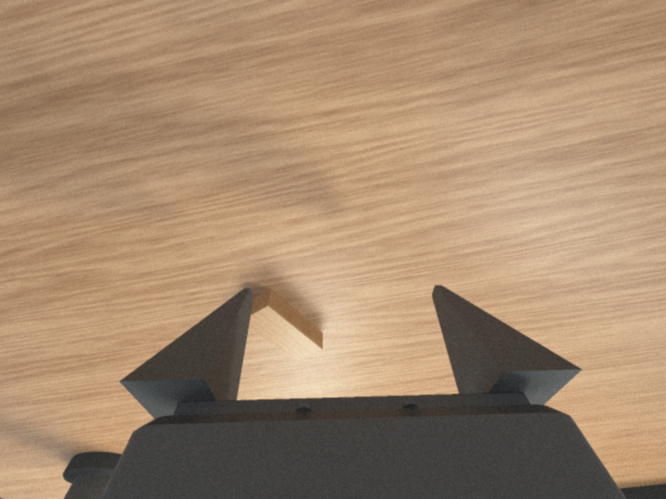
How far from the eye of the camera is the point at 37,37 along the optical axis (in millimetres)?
110

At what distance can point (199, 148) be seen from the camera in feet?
0.454

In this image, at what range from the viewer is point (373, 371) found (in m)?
0.273

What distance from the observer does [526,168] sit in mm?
153

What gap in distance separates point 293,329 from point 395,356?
0.115m

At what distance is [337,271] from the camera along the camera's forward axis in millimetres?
192

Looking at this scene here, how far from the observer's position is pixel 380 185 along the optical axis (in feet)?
0.507

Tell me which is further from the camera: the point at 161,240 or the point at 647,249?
the point at 647,249

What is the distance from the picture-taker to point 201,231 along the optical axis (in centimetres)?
16.8

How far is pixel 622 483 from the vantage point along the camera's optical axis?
59.8cm

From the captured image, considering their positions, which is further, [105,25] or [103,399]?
[103,399]

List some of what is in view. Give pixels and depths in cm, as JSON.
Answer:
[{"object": "block", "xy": [284, 326], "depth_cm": 19.9}]

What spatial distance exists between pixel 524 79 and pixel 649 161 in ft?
0.326

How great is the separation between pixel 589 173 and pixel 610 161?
0.036ft

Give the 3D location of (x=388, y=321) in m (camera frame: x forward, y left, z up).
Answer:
(0.227, -0.046, -0.061)

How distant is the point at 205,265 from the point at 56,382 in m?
0.227

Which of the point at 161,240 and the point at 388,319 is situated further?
the point at 388,319

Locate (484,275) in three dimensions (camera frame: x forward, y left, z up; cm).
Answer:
(20.1, -11.3, -2.0)
